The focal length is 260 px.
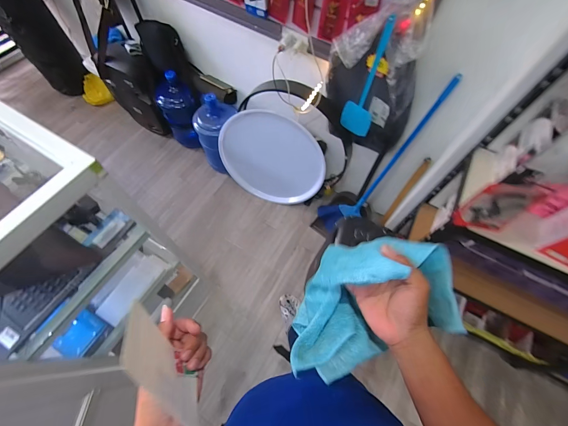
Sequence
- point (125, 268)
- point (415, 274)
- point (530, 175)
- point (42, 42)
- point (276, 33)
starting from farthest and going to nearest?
point (42, 42) > point (276, 33) > point (125, 268) > point (530, 175) > point (415, 274)

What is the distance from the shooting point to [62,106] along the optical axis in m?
1.80

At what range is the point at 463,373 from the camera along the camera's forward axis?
1281 millimetres

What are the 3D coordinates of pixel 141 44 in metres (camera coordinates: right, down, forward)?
(-0.717, -0.846, 1.356)

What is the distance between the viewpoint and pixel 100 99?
1.88m

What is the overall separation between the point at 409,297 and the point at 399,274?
1.49 inches

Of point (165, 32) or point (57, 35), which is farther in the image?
point (57, 35)

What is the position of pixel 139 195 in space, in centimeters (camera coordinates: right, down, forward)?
(-84.6, -10.0, 156.7)

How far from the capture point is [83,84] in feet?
6.06

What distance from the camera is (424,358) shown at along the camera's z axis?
0.33 m

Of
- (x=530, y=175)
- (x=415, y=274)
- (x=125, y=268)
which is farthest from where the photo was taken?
(x=125, y=268)

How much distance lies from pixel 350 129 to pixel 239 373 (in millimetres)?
1188

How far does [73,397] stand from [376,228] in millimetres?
956

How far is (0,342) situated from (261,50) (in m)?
1.36

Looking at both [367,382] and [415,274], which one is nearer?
[415,274]

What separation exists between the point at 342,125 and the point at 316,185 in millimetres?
377

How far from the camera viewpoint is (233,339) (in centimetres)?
128.5

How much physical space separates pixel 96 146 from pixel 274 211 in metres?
1.20

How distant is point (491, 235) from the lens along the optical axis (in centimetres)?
66.0

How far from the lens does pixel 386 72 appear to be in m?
0.82

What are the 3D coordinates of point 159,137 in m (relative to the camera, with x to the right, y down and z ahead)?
(-0.840, -0.509, 1.818)

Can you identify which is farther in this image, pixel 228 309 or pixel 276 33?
pixel 228 309

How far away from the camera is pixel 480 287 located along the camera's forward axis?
1.05 metres
